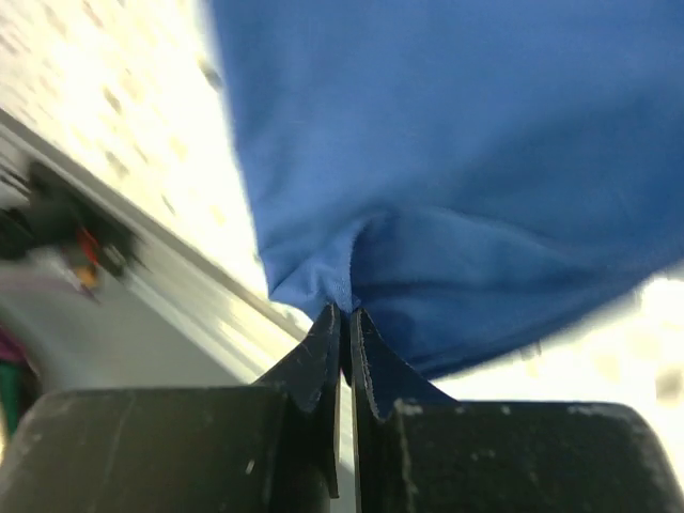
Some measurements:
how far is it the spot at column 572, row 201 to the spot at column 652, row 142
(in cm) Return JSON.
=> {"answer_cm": 3.9}
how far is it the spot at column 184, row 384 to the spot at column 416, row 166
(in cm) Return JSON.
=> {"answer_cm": 40.7}
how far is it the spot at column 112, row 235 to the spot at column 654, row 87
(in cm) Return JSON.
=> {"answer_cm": 49.6}
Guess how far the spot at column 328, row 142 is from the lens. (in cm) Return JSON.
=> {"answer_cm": 26.0}
